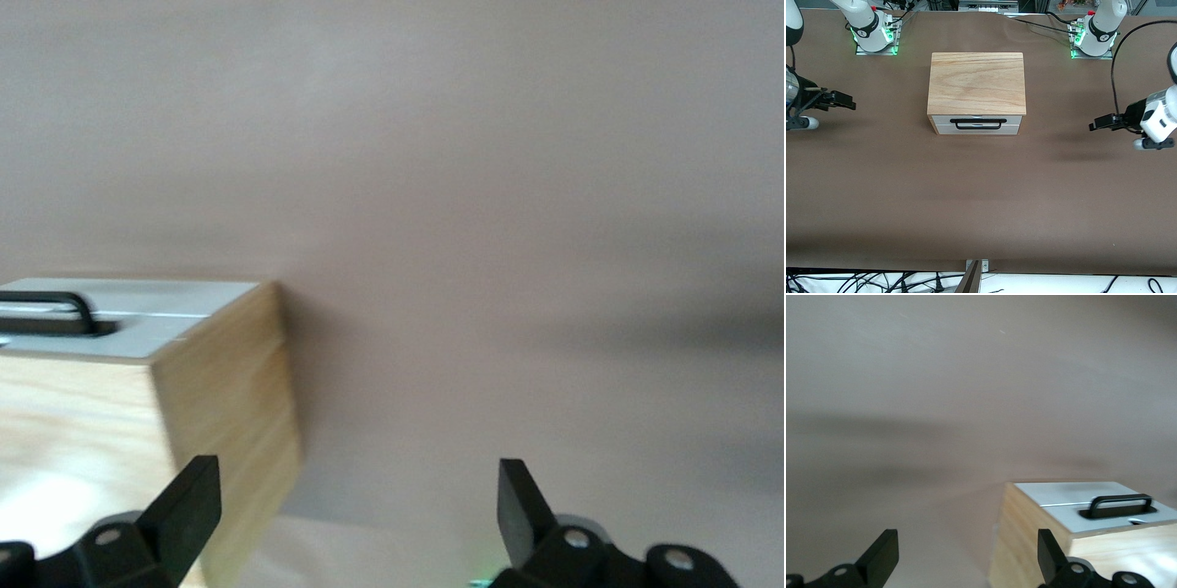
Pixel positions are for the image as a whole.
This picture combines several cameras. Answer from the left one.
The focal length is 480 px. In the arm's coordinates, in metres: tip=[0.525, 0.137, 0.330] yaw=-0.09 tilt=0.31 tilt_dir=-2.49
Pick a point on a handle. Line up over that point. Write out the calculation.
Handle: pixel (49, 297)
Going straight down, the gripper lands at: (457, 251)
Error right in the picture ≈ -0.334 m
Error up in the picture ≈ -0.018 m
Picture right, in the arm's axes = (cos(yaw), sin(yaw)) = (cos(-0.09), sin(-0.09)) = (0.996, -0.090)
Picture up, in the arm's axes = (-sin(yaw), cos(yaw)) = (0.090, 0.996)
Move = error right × picture right + error up × picture up = -0.334 × (0.996, -0.090) + (-0.018) × (0.090, 0.996) = (-0.334, 0.012) m
Target = tip + move = (0.525, 0.137) + (-0.334, 0.012) = (0.191, 0.149) m
Length of the move = √((-0.334)² + 0.012²) = 0.334 m
Lined up before moving (within 0.02 m)? 0.334 ≥ 0.02, so no
